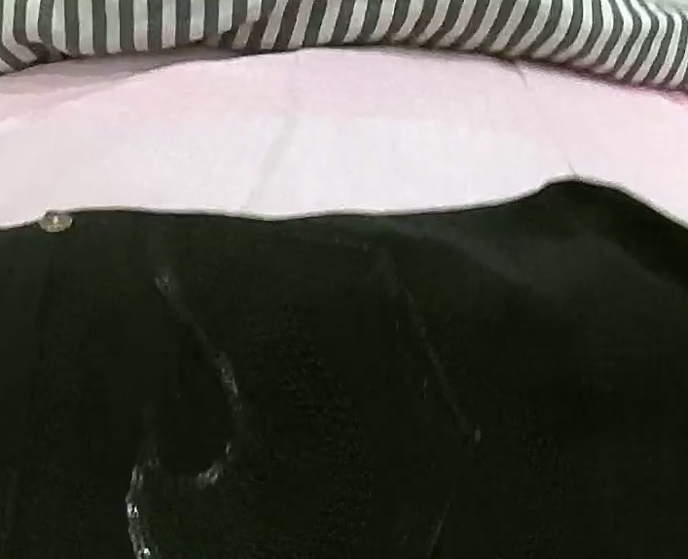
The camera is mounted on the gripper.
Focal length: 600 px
point [488, 222] ↔ the pants at [397, 451] distance ... 10.6 cm
measured depth of the pants at [397, 451] ... 14.9 cm
depth to point [542, 379] ... 16.8 cm
